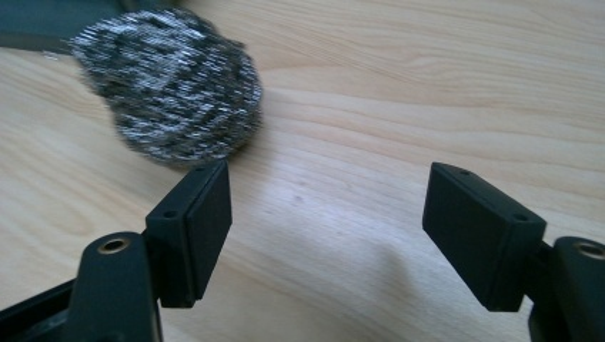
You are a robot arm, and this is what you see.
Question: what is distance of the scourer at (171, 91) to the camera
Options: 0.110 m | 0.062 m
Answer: 0.110 m

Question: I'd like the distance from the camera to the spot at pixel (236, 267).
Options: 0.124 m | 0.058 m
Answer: 0.124 m

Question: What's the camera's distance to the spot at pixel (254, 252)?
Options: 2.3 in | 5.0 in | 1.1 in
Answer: 5.0 in

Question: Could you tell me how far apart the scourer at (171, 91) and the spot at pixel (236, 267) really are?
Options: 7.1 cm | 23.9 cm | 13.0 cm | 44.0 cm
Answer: 7.1 cm

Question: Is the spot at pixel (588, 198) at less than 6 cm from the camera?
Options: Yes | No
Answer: No

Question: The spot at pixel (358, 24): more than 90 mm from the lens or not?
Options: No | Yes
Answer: Yes

